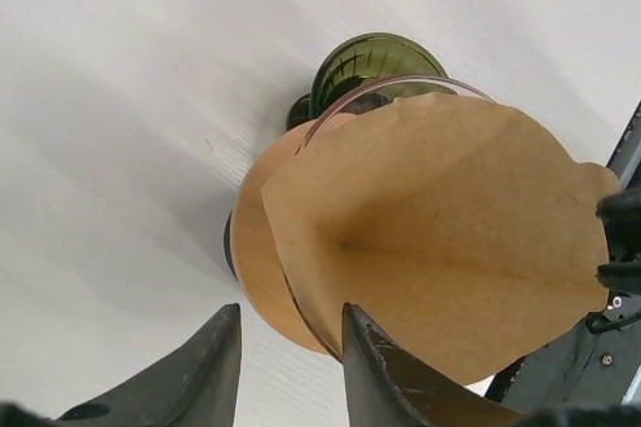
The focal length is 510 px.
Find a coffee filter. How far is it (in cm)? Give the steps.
Pixel: (447, 237)
Opposite edges: (238, 193), (596, 268)
Span in pixels = √((596 - 238)² + (268 - 193)²) = 366 px
True span ≈ 15.0 cm
Depth = focal length × true span / span in pixels = 510 × 15.0 / 366 = 20.9 cm
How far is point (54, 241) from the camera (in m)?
0.344
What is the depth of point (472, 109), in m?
0.161
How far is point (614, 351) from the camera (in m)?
0.475
